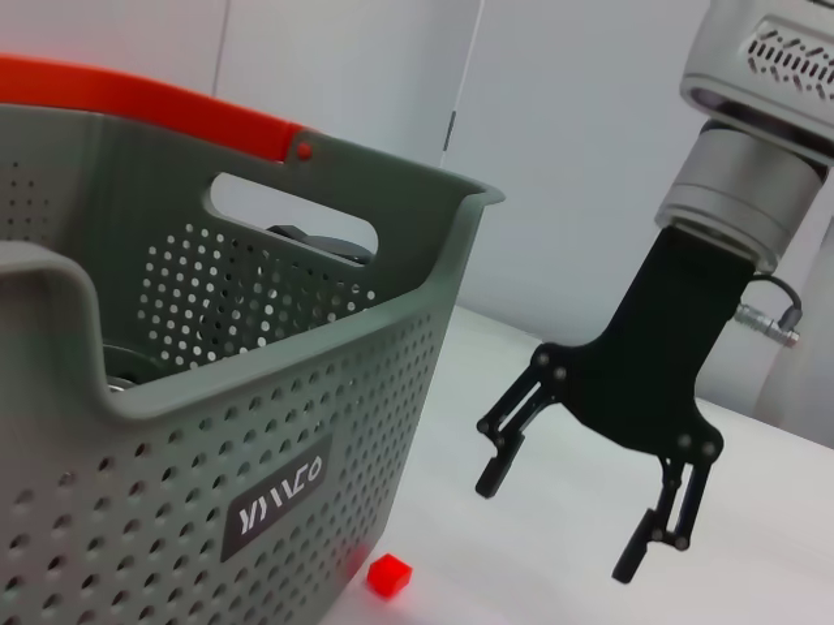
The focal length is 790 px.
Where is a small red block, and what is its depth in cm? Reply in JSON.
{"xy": [388, 573], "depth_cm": 38.0}
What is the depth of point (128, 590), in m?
0.20
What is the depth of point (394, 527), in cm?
43.8
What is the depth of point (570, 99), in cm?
82.9
